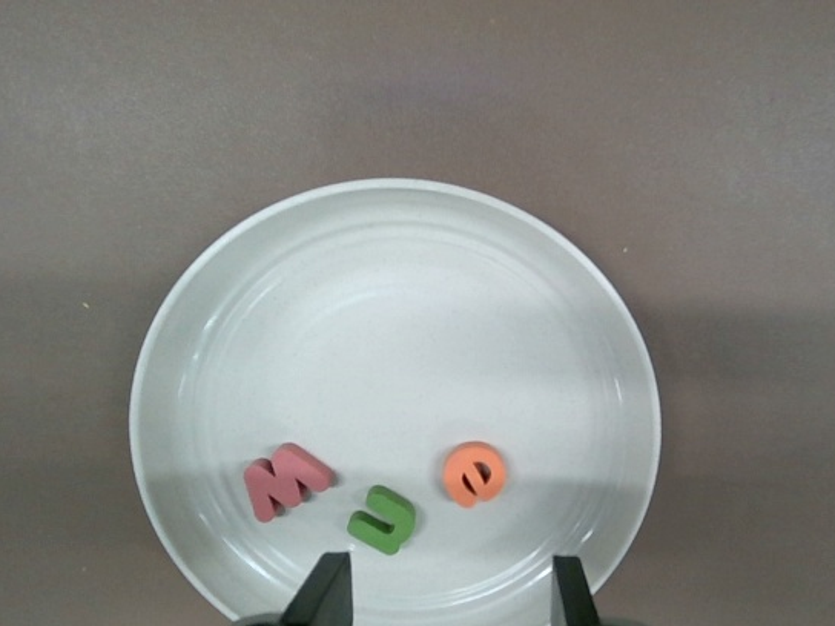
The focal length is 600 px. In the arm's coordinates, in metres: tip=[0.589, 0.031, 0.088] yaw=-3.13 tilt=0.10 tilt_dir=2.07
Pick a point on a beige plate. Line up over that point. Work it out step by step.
Beige plate: pixel (398, 339)
Going straight down, the gripper lands at: (455, 473)
Gap right in the picture ≈ -0.021 m
Gap up in the picture ≈ 0.056 m
Picture right, in the arm's axes = (cos(yaw), sin(yaw)) = (cos(-3.13), sin(-3.13)) = (-1.000, -0.012)
Picture up, in the arm's axes = (-sin(yaw), cos(yaw)) = (0.012, -1.000)
Move = gap right × picture right + gap up × picture up = -0.021 × (-1.000, -0.012) + 0.056 × (0.012, -1.000) = (0.022, -0.056) m
Goal = tip + move = (0.589, 0.031) + (0.022, -0.056) = (0.611, -0.025) m
Length of the move = √(0.022² + (-0.056)²) = 0.060 m
Lined up already (within 0.02 m)? 0.060 ≥ 0.02, so no
